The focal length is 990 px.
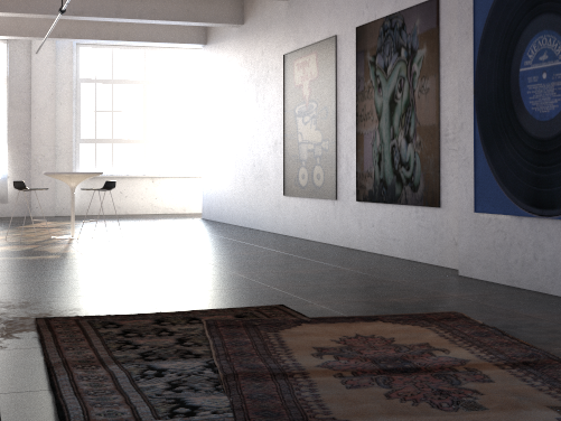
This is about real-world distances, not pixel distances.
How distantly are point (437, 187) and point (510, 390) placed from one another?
5837mm

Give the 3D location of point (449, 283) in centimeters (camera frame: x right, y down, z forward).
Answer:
(142, 61, 830)

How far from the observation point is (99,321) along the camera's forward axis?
630 centimetres

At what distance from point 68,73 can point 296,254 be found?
11.9m

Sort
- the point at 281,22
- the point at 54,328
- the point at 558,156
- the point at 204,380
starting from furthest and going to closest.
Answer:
the point at 281,22, the point at 558,156, the point at 54,328, the point at 204,380

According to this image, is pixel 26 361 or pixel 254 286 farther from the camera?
pixel 254 286

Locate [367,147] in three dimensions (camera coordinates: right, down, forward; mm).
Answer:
(1031, -747, 11626)

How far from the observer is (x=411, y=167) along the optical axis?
1045cm

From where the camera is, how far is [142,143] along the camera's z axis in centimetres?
2244

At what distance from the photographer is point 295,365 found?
4.78m

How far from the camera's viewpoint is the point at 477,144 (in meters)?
8.58

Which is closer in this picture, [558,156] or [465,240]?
[558,156]

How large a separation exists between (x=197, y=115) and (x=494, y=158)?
49.4ft

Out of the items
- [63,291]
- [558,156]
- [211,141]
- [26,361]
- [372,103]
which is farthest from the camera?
[211,141]

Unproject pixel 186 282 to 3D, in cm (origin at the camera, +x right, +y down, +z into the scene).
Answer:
(-80, 61, 860)

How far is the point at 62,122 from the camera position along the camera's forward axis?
2163 cm

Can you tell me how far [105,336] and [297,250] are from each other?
250 inches

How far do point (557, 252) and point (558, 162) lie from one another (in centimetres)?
68

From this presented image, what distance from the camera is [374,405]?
3.88 m

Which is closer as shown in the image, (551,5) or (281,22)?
(551,5)

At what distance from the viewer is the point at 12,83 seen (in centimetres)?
2131

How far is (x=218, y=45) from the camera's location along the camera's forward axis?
61.4ft

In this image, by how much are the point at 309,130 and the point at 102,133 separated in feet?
31.5
